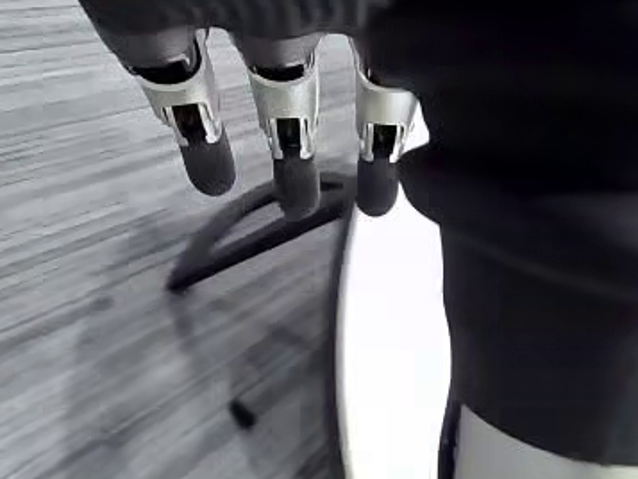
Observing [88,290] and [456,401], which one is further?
[88,290]

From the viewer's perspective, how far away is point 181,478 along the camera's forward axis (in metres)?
0.622

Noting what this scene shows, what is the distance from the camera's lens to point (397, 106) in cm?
13.7

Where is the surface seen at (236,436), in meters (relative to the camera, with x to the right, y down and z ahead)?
(-0.098, 0.242, 0.665)

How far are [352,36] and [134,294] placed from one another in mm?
613

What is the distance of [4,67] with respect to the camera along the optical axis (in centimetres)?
63.7

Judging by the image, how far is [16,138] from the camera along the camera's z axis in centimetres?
62.6

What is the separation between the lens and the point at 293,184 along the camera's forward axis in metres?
0.203

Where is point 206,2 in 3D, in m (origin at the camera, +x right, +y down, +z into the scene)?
(-0.016, -0.035, 0.087)

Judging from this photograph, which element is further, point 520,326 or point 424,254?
point 424,254

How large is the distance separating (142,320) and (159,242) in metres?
0.094

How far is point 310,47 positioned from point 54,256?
1.838 feet

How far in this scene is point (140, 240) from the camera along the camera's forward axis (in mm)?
663

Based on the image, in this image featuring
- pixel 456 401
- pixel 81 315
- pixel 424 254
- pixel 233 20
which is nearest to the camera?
pixel 456 401

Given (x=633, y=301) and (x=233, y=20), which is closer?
(x=633, y=301)

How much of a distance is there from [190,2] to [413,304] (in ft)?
0.883

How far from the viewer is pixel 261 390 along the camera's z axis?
27.36 inches

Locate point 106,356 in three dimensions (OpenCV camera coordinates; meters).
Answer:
(-0.224, 0.128, 0.615)

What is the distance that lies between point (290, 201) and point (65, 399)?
18.83 inches

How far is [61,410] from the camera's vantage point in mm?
581

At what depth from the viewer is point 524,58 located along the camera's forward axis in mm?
47

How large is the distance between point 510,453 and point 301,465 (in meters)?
0.706

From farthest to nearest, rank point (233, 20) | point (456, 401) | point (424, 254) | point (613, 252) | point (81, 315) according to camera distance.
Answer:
1. point (81, 315)
2. point (424, 254)
3. point (233, 20)
4. point (456, 401)
5. point (613, 252)
